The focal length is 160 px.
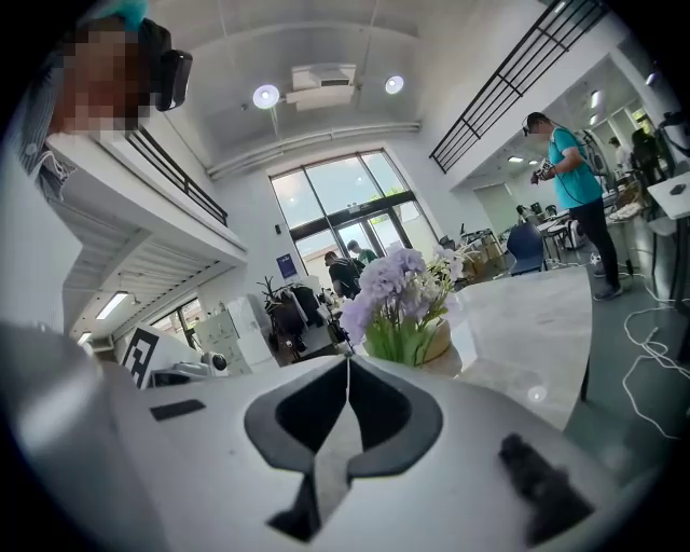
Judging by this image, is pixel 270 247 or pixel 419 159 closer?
pixel 270 247

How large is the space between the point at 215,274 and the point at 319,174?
358.2cm

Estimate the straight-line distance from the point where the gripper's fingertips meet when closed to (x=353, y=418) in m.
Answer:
0.383

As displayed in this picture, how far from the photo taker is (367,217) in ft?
12.785

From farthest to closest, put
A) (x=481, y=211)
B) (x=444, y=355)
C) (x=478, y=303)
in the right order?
(x=481, y=211) → (x=478, y=303) → (x=444, y=355)

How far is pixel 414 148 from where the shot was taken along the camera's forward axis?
420.6 cm

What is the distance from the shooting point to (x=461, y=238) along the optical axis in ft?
12.341

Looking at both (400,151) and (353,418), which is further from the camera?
(400,151)

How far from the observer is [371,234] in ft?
12.749

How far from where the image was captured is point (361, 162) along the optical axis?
4.185 metres

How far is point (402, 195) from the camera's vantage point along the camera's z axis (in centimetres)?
410.5

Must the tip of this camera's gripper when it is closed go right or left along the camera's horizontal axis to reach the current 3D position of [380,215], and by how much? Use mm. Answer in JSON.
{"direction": "right", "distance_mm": 825}

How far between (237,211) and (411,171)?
4678 millimetres

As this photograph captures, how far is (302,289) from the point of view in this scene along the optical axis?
2.968m

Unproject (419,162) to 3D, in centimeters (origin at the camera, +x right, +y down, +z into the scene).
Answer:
(218.7, -345.6, 414.2)

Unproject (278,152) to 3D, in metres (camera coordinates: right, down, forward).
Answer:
(-1.704, -3.016, 3.253)

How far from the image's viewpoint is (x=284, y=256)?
3.233 metres

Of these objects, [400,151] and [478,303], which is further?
[400,151]

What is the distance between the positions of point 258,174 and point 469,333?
15.774ft

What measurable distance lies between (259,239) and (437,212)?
4481 mm

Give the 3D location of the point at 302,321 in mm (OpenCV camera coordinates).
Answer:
(-794, 807, 2707)

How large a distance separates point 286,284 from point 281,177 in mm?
2895

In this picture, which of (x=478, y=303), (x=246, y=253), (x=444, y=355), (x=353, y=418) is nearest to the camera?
(x=353, y=418)

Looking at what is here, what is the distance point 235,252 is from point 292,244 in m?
1.149

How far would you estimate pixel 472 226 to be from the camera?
13.366 ft

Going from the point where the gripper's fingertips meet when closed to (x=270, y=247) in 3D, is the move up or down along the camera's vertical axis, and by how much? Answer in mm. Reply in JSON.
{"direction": "up", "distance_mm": 644}

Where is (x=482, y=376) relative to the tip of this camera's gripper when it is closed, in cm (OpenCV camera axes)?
(30.4, 17.1, 15.6)
